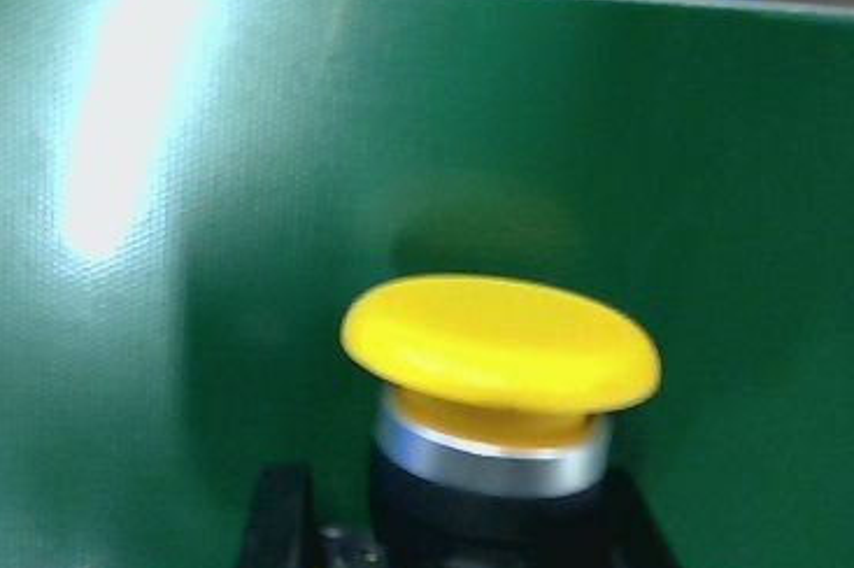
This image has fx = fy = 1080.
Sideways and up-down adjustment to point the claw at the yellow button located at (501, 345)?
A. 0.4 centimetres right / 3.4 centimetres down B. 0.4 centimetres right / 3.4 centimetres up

B.

